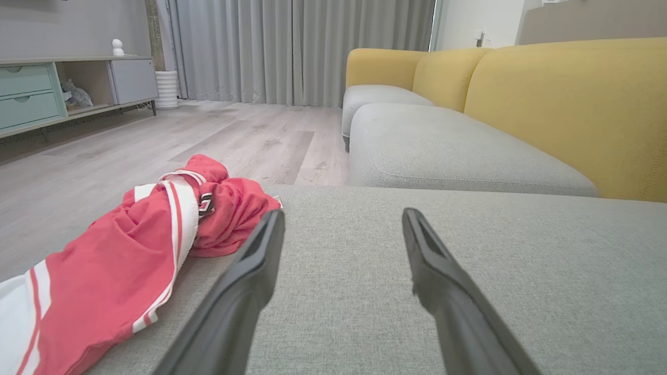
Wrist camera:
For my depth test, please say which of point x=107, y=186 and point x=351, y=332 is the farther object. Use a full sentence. From the camera's viewpoint, the farther of point x=107, y=186 and point x=351, y=332 is point x=107, y=186.
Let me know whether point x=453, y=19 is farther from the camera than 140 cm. Yes.
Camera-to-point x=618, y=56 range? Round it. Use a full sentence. The range from the camera to point x=618, y=56 is 72 cm.
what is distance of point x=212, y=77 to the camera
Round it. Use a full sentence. The distance between the lens and point x=212, y=77 is 359 cm.
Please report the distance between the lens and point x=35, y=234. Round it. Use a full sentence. The range from the camera to point x=35, y=234 is 96 cm.
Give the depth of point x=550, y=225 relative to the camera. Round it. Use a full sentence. The z-distance from the camera to point x=550, y=225 is 37 cm.
